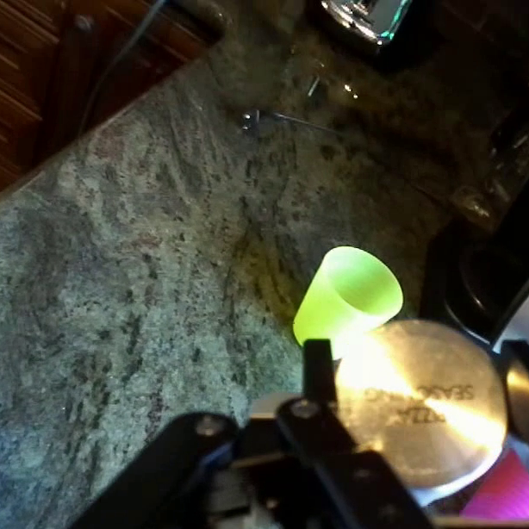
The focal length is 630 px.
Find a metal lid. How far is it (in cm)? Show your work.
Location: (418, 377)
Endpoints: (359, 338), (493, 463)
Apparent size = sqrt((493 - 359)^2 + (463 - 338)^2) = 183 px
True size ≈ 4.4 cm
Depth = focal length * true size / apparent size = 630 * 4.4 / 183 = 15.1 cm
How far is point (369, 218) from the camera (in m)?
0.740
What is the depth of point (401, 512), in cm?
8.9
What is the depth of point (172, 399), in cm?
47.6
